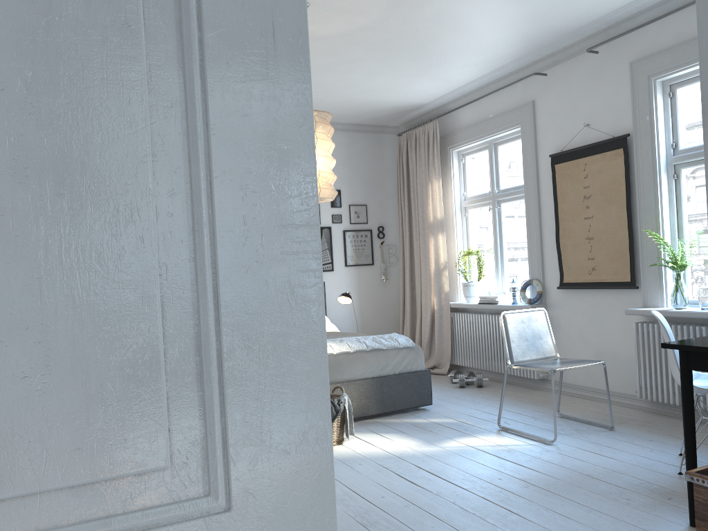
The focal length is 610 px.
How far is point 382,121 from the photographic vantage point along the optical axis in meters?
6.95

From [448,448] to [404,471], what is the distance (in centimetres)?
49

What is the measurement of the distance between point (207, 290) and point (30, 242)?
0.17 meters

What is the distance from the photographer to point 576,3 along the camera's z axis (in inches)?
160

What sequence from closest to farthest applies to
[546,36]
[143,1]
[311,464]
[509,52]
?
1. [143,1]
2. [311,464]
3. [546,36]
4. [509,52]

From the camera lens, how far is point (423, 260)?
6.60m

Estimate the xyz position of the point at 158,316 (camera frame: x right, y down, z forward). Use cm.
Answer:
(-20, 4, 62)

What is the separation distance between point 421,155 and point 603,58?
2.27 meters

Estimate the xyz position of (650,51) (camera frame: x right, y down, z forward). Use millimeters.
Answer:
(2085, -1585, 4314)

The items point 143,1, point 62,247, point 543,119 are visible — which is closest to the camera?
point 62,247

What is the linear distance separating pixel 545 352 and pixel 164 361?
3989 mm

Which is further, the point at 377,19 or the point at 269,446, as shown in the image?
the point at 377,19

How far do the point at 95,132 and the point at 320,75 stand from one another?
4871 mm

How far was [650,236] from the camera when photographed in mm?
4192

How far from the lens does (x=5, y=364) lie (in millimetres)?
561

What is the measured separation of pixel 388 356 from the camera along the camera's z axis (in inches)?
186

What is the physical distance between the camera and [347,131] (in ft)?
23.1

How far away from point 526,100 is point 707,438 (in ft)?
10.3

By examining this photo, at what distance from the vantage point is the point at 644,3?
4.12m

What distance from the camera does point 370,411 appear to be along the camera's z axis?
4.64 m

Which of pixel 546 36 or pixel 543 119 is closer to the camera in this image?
pixel 546 36

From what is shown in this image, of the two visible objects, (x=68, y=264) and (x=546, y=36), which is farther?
(x=546, y=36)

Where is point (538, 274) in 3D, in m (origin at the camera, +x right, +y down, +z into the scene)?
(1.62, -0.02, 5.39)
